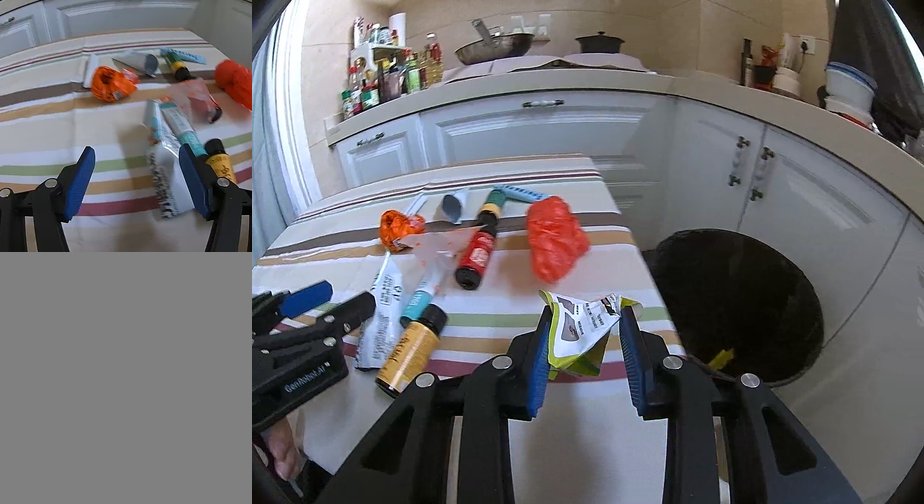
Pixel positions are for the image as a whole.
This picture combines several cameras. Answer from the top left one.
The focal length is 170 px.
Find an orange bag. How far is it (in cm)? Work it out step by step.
Position in the image: (110, 84)
Endpoints: (91, 80), (134, 91)
Size in pixels = √((134 - 91)² + (91 - 80)²) = 44 px
Physical size ≈ 5.3 cm
Depth = focal length · physical size / size in pixels = 170 · 5.3 / 44 = 20.5 cm
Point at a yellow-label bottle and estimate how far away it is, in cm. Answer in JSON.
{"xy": [218, 162], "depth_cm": 12.2}
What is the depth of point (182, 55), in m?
0.285
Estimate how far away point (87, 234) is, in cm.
9.8
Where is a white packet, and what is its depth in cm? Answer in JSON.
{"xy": [162, 170], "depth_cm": 12.1}
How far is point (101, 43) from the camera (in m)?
0.362
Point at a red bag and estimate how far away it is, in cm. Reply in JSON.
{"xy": [241, 90], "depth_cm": 18.5}
